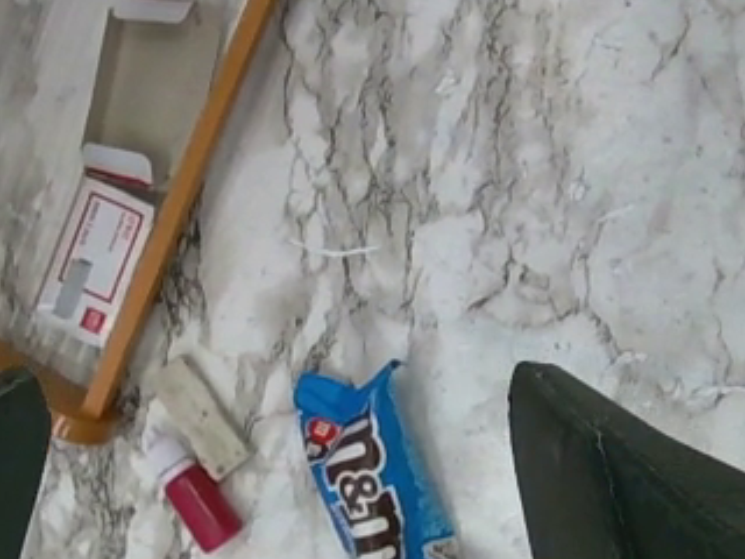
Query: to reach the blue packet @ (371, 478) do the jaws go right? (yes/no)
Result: yes
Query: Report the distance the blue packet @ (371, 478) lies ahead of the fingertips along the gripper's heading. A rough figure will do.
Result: Estimated 0.08 meters.
